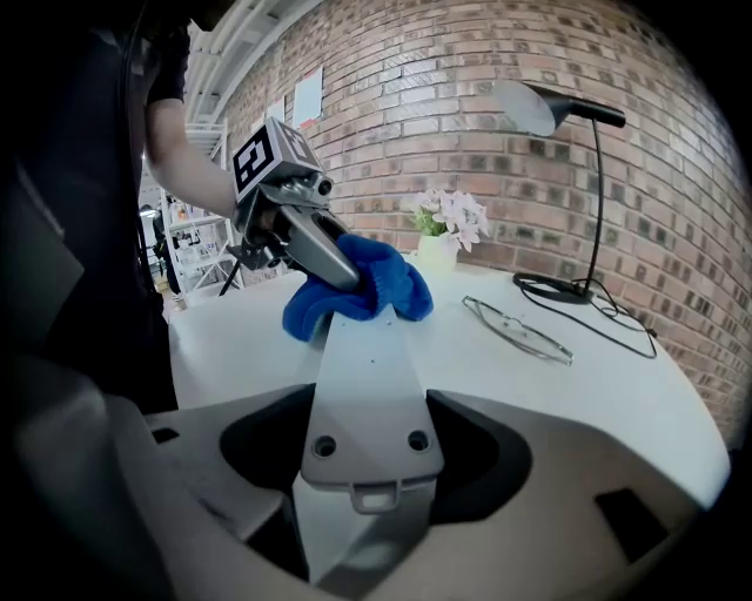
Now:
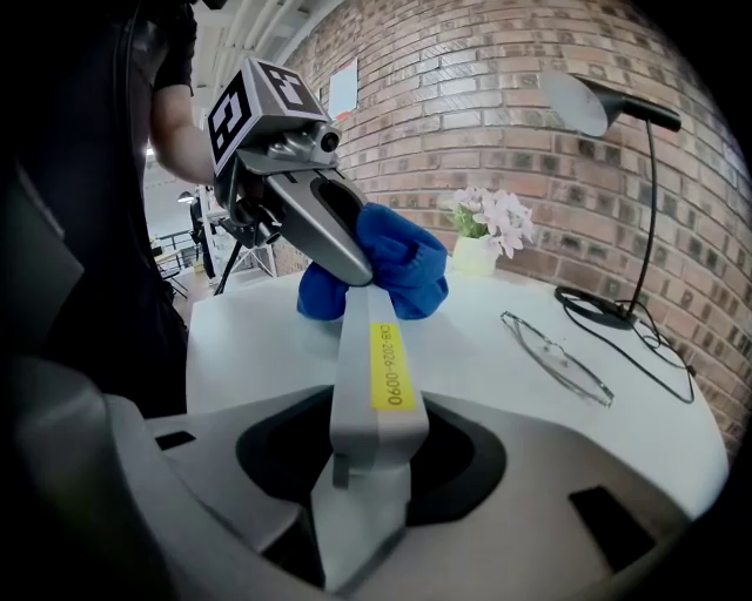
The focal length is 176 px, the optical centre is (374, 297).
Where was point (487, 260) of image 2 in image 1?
[448, 255]
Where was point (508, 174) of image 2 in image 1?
[464, 175]
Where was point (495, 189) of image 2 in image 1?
[452, 190]
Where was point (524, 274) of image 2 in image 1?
[484, 265]
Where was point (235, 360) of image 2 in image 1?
[221, 364]
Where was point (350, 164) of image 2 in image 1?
hidden
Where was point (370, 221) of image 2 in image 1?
moved
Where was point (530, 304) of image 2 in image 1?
[489, 289]
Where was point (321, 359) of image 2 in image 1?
[304, 353]
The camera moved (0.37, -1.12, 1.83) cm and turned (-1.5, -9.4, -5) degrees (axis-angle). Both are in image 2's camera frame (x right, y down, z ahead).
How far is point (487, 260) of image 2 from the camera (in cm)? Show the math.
Same point in image 1: (448, 255)
Lens distortion: too large to triangulate
Depth by eye ≈ 33.0 cm
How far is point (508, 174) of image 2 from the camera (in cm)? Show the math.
Same point in image 1: (464, 175)
Lens distortion: too large to triangulate
Depth by eye ≈ 32.4 cm
